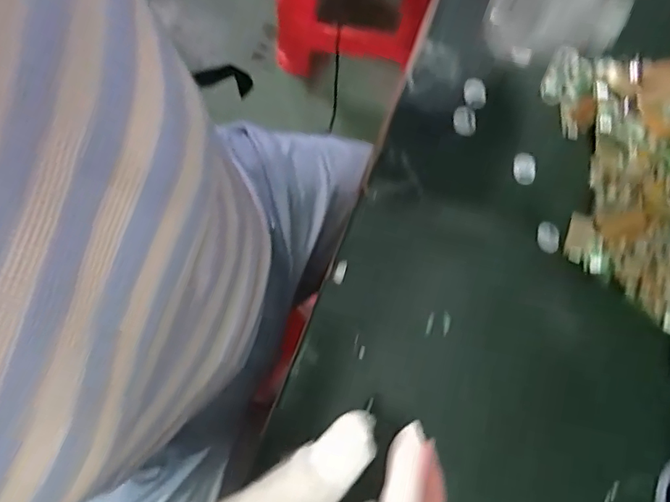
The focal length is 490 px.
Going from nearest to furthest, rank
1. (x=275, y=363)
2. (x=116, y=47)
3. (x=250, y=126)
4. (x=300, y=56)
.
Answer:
(x=116, y=47) → (x=275, y=363) → (x=250, y=126) → (x=300, y=56)

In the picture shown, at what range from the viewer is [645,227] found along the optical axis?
0.339 m

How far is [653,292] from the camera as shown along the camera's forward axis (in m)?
0.327

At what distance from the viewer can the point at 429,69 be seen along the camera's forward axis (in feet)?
1.209

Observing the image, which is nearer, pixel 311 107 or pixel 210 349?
pixel 210 349

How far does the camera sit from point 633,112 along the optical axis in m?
0.362

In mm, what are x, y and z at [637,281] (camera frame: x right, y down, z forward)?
(216, 21, 332)

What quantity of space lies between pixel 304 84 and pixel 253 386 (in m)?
0.938

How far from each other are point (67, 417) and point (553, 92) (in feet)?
1.241

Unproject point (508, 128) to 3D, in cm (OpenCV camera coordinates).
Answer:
(13.6, -9.6, 37.2)

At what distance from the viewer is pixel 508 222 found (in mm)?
350

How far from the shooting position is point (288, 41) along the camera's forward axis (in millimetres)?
1165

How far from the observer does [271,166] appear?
0.538m

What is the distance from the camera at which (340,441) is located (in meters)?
0.216

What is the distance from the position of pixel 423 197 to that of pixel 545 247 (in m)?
0.094

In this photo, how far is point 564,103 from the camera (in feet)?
1.223

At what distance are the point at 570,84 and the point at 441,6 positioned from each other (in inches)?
5.76

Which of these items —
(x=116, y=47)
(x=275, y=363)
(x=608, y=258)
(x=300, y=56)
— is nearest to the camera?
(x=116, y=47)

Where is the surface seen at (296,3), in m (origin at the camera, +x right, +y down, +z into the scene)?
(-0.080, -0.534, 1.059)

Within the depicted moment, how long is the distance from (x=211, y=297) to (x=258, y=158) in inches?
9.69

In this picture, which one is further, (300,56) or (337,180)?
(300,56)

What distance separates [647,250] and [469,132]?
0.155 m

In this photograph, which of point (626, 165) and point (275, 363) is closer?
point (626, 165)
